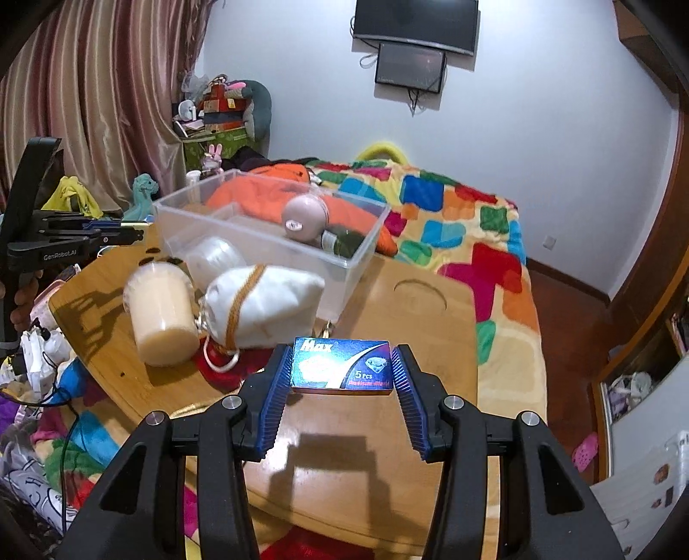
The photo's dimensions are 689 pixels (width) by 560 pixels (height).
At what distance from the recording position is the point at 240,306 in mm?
161

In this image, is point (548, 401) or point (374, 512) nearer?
point (374, 512)

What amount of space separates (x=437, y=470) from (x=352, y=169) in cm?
97.2

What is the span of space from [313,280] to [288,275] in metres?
0.02

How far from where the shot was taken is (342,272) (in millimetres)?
216

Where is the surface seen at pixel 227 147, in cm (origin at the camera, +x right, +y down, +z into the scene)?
(-74.0, -91.4, 148.3)

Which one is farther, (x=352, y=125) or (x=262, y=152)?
(x=262, y=152)

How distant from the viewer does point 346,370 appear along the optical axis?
11.7 cm

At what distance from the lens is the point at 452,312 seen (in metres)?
0.30

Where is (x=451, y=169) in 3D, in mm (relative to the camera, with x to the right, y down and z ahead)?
(725, -755, 1493)

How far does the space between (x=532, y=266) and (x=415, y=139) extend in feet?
4.09

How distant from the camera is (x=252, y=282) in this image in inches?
6.75

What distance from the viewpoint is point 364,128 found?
5.029 feet

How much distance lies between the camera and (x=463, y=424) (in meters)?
0.06

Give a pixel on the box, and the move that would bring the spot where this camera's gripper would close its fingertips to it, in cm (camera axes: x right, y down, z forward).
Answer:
(342,364), offset (0.0, 0.0, -1.0)

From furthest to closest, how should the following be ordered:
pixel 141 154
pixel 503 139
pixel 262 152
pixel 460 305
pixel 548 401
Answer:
pixel 262 152 → pixel 141 154 → pixel 503 139 → pixel 548 401 → pixel 460 305

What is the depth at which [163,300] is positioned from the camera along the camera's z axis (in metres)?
0.17
